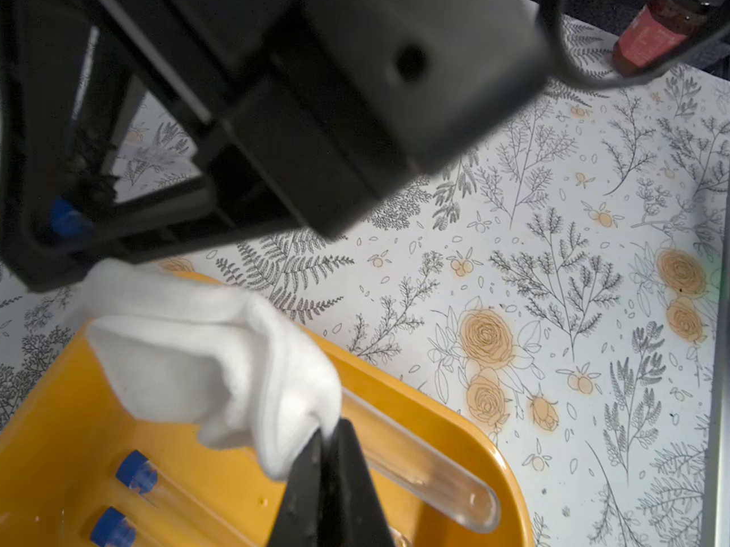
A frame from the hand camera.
Moving straight along its axis, the tool tip reaches the level of the white cloth at (198, 348) after 0.9 centimeters.
Viewed through the wrist-mounted camera, the white cloth at (198, 348) is displaced vertically from the gripper's boresight by 1.9 centimeters up.
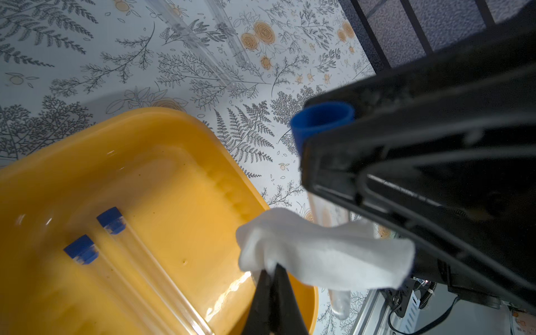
Moving straight along its axis, the tool tip reaches the level of the tray at (174, 127) after 10.5 centimeters.
Viewed through the wrist-mounted camera, the tray at (174, 127) is displaced vertically from the gripper's boresight by 4.0 centimeters up.
